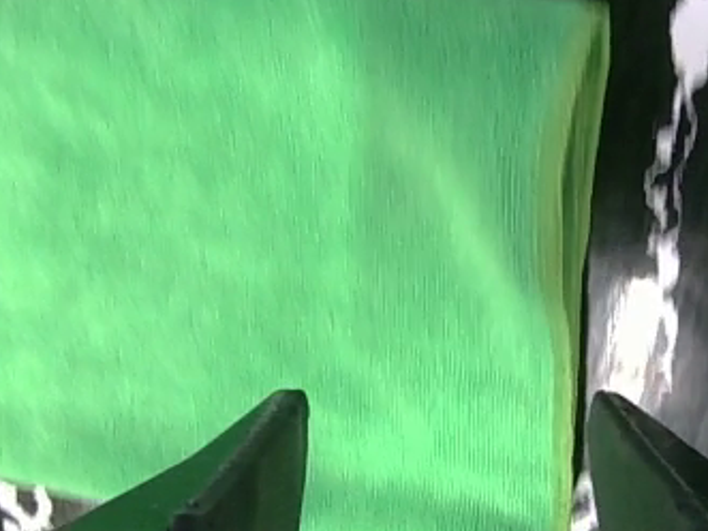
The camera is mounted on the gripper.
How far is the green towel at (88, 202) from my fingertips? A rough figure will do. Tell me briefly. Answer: 113 millimetres.
